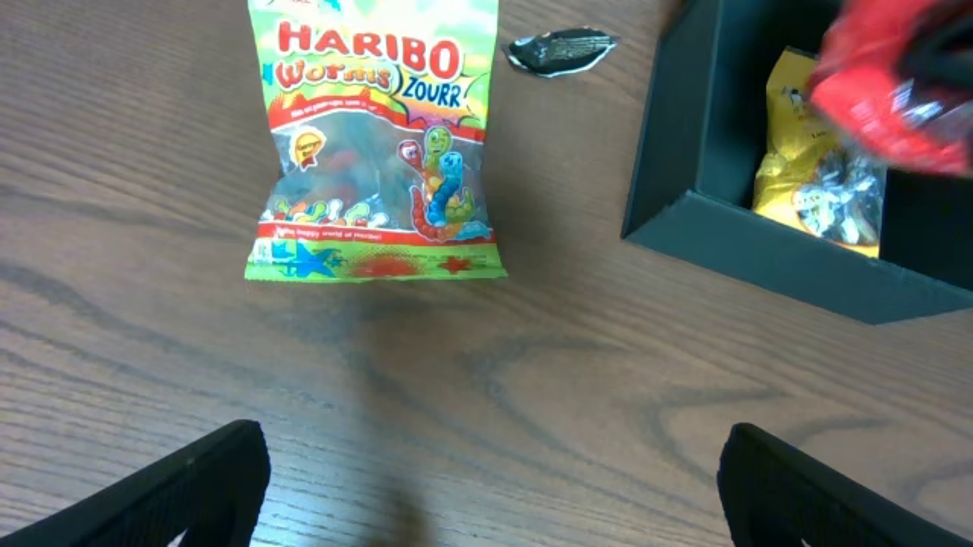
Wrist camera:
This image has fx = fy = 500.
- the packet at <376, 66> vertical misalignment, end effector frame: 6 centimetres up
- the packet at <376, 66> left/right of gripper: Left
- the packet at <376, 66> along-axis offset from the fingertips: 23 centimetres
